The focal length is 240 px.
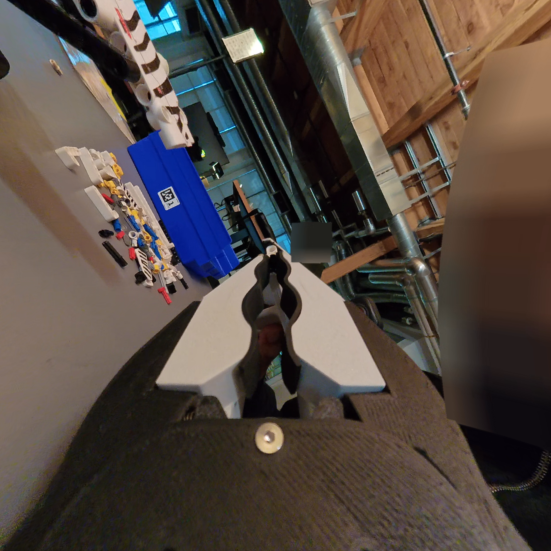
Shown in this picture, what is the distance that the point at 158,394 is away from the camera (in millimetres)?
61

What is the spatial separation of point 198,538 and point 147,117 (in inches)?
5.43

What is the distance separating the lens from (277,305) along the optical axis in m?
0.18

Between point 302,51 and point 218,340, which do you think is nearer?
point 218,340

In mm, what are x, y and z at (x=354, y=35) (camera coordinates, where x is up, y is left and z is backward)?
(2751, -898, -2742)

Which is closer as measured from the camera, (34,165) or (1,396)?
(1,396)

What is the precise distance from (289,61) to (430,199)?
10.715 feet

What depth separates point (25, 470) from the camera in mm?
73

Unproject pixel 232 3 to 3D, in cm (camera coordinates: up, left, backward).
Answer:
(509.1, 80.6, -446.0)

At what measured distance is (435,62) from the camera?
239.0 centimetres

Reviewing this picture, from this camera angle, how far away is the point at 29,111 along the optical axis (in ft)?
0.59

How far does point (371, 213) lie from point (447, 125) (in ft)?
3.76

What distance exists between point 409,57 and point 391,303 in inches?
122.07

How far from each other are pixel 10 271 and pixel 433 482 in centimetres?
16.0

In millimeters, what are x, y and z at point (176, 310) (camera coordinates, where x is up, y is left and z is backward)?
(-43, 120, -285)

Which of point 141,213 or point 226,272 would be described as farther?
point 226,272

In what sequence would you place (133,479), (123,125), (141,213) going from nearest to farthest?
(133,479), (141,213), (123,125)

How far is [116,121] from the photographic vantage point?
0.51 m

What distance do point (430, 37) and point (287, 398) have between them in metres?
4.41

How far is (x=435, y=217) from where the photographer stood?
10.302 feet

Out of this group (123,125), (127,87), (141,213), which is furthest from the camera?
(127,87)

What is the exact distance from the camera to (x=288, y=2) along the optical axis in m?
2.61

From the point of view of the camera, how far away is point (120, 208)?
251 millimetres
